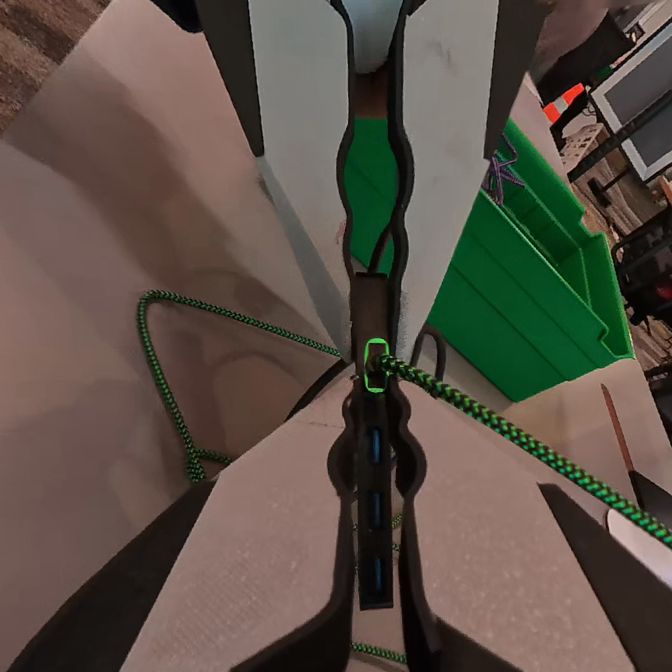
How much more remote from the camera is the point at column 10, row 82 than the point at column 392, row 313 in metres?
1.243 meters.
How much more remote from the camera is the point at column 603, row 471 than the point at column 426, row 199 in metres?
0.333 meters.
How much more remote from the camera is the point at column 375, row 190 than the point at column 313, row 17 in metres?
0.213 meters.
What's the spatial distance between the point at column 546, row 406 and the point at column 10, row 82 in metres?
1.444 meters.
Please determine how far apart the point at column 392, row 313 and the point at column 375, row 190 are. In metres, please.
0.221 meters.
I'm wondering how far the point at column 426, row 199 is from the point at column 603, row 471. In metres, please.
0.449 meters.
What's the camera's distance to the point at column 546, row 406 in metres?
0.485 meters.
